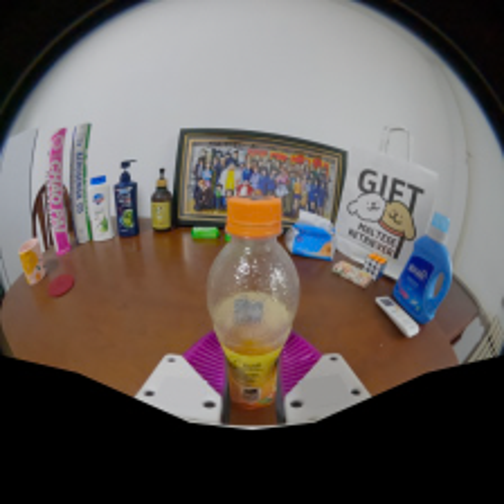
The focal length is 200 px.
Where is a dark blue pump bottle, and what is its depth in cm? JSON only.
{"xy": [124, 192], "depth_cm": 47.8}
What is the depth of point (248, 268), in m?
0.087
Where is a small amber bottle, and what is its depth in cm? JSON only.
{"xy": [160, 201], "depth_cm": 55.1}
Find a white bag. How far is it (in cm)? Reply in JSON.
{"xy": [388, 201], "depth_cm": 46.0}
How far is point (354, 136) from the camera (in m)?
0.654
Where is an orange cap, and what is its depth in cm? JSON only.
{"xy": [255, 217], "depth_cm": 8.2}
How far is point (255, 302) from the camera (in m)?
0.086
